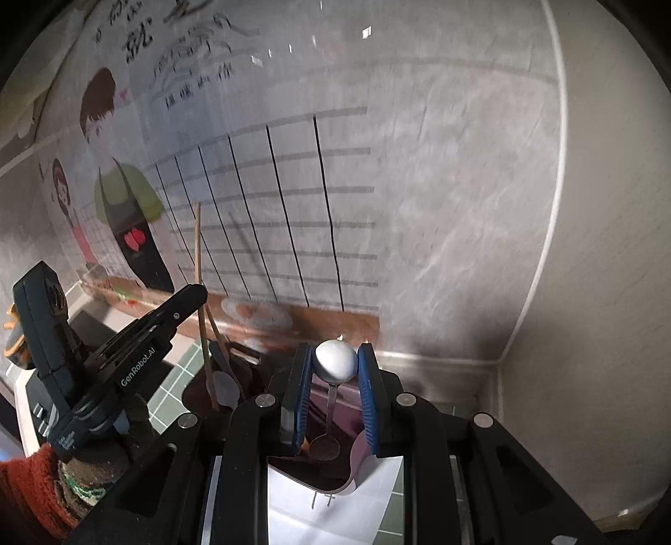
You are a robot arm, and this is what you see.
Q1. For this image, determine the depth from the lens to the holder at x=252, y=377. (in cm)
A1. The holder at x=252, y=377 lies at roughly 23.8 centimeters from the camera.

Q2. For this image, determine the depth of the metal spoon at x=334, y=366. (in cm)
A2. The metal spoon at x=334, y=366 lies at roughly 10.8 centimeters from the camera.

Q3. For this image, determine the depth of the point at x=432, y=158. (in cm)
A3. The point at x=432, y=158 lies at roughly 15.4 centimeters from the camera.

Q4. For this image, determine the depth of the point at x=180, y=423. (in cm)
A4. The point at x=180, y=423 lies at roughly 6.2 centimeters from the camera.

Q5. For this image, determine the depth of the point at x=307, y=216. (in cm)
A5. The point at x=307, y=216 lies at roughly 21.5 centimeters from the camera.

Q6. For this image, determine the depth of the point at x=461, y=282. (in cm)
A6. The point at x=461, y=282 lies at roughly 20.6 centimeters from the camera.

